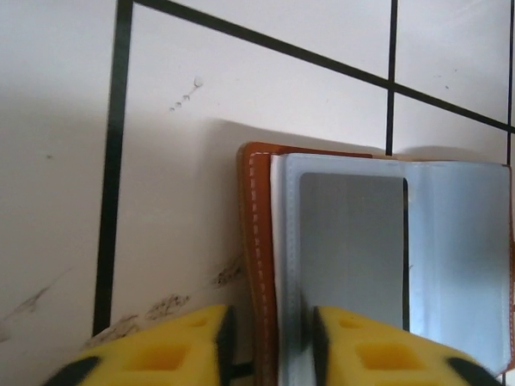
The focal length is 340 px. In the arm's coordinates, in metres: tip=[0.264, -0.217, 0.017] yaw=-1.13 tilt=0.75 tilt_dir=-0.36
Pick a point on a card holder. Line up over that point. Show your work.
Card holder: at (254, 248)
Going straight down, the gripper lands at: (273, 320)
Offset right in the picture ≈ -0.007 m
Offset up in the picture ≈ 0.020 m
Picture right, in the arm's axes = (cos(yaw), sin(yaw)) = (cos(-1.13), sin(-1.13)) = (0.427, -0.904)
Picture up, in the arm's axes = (-sin(yaw), cos(yaw)) = (0.904, 0.427)
Move = offset right × picture right + offset up × picture up = -0.007 × (0.427, -0.904) + 0.020 × (0.904, 0.427) = (0.015, 0.015) m
Goal = tip + move = (0.264, -0.217) + (0.015, 0.015) = (0.279, -0.202) m
Length of the move = √(0.015² + 0.015²) = 0.021 m
Lined up already (within 0.02 m)? 0.021 ≥ 0.02, so no
